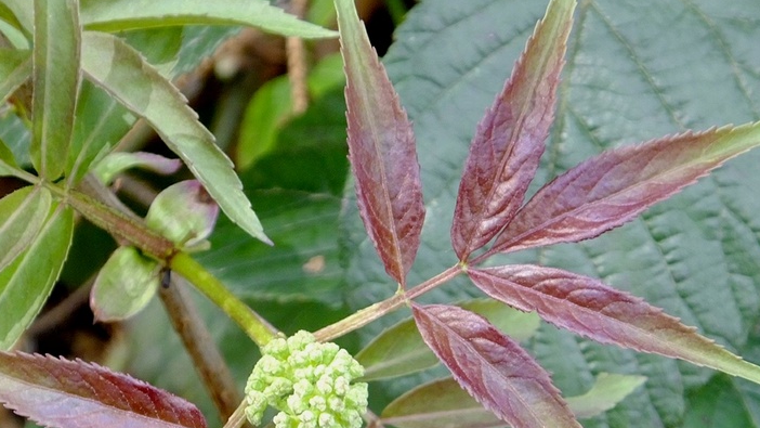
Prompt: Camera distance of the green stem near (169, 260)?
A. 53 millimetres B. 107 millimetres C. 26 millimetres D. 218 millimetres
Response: D

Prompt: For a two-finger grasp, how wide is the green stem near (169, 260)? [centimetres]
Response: 0.4 centimetres

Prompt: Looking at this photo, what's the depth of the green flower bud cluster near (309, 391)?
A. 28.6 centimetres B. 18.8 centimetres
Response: B

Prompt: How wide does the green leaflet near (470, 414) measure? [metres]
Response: 0.010 metres

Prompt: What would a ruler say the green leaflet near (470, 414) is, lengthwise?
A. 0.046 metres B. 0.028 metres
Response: A

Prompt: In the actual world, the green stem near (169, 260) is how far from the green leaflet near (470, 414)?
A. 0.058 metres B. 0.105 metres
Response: A

